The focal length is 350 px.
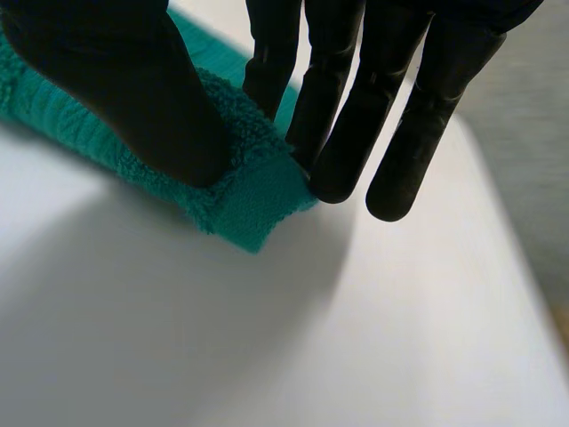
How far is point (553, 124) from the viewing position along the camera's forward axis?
23.03 inches

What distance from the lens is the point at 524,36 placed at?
0.529 meters

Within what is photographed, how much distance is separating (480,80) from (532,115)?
10.8cm

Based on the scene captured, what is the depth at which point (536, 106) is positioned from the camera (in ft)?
1.892

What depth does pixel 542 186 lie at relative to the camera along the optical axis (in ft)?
2.119

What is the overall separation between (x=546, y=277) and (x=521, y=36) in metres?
0.507

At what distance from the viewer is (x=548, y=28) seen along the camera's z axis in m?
0.516

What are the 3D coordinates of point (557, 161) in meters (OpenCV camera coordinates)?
(0.491, -0.087, 0.615)

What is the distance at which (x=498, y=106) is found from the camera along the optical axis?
23.30 inches

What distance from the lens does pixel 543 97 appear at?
1.859 feet

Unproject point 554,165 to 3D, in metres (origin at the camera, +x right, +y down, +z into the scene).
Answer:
(0.488, -0.080, 0.620)

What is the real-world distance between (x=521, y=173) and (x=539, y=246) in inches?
7.12

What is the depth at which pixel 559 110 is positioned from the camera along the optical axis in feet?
1.873
